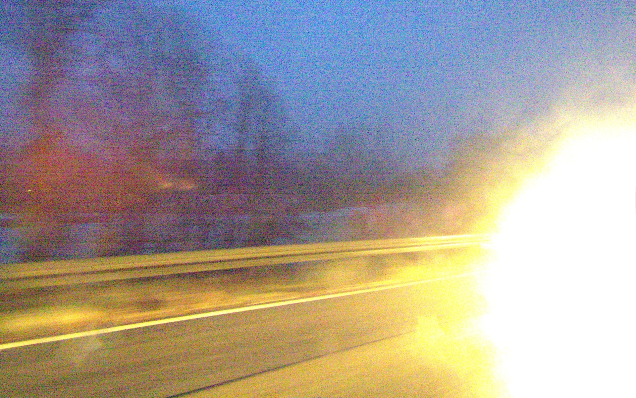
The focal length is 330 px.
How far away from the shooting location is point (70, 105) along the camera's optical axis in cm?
1583

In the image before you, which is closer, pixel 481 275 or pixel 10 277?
pixel 481 275

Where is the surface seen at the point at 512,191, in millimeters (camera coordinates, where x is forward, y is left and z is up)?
(54515, -32068, 1581)

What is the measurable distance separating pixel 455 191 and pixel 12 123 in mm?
26068

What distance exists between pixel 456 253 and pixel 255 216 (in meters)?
27.3

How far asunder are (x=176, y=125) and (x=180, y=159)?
204cm

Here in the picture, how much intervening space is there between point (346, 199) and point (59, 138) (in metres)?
22.7

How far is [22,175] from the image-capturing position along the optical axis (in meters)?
18.8

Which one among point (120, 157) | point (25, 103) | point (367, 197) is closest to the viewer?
point (25, 103)

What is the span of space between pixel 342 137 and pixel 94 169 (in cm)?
2089

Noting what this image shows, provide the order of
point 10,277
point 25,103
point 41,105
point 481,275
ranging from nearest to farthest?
point 481,275
point 25,103
point 41,105
point 10,277

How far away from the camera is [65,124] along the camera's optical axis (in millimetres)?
17110

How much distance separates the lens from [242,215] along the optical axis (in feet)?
103

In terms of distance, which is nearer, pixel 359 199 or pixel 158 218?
pixel 158 218

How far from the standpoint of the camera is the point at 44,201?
2124cm

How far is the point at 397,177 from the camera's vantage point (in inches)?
1914

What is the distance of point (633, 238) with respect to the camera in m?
7.69

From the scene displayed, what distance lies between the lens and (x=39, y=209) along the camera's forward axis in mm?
19096

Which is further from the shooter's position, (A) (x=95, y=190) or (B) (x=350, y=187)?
(B) (x=350, y=187)

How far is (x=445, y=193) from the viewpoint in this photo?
19.5 m

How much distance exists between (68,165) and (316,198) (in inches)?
763

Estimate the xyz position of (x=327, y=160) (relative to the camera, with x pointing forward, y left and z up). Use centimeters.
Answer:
(3227, -70, 387)

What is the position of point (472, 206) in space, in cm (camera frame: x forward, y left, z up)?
(1858, -863, -29)
